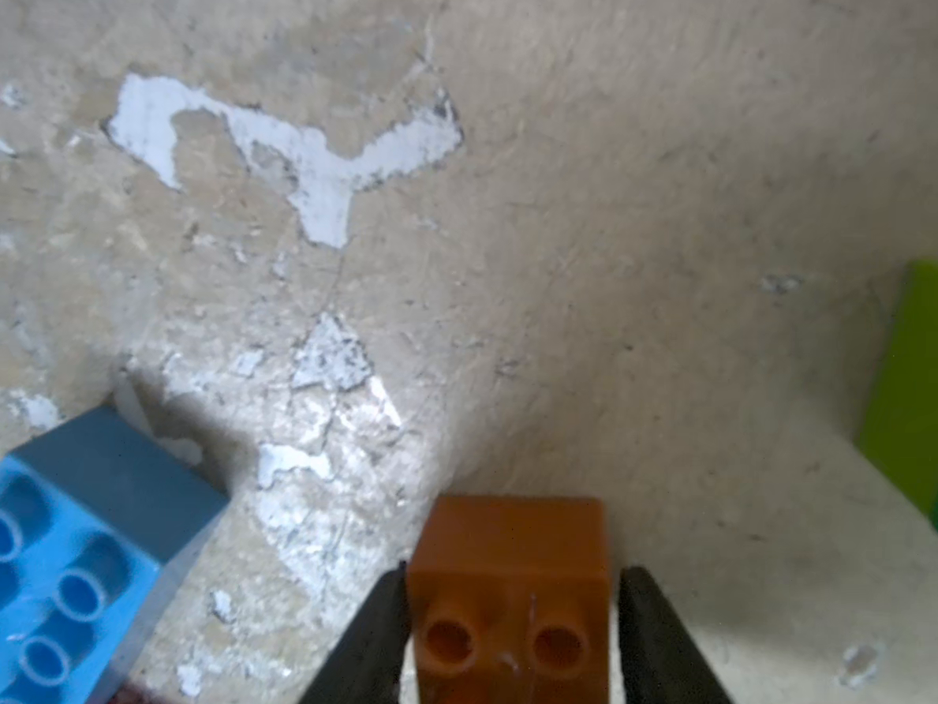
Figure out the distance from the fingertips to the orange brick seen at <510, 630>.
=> About 0.013m.
